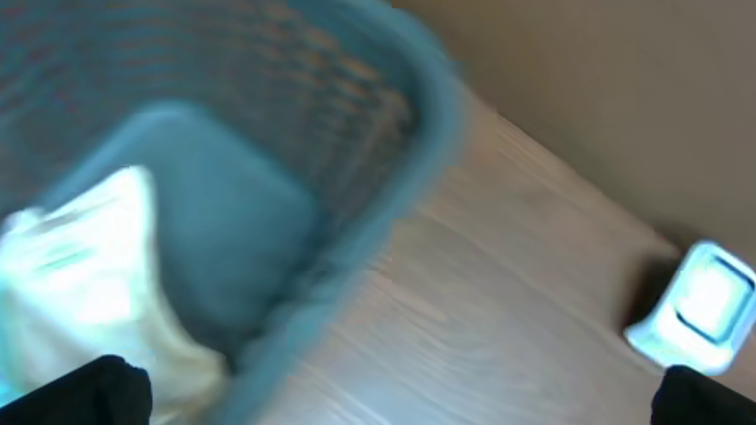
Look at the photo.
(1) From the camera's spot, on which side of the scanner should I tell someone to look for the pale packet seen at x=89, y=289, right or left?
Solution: Left.
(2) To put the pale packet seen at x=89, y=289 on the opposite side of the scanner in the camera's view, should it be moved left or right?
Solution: Right.
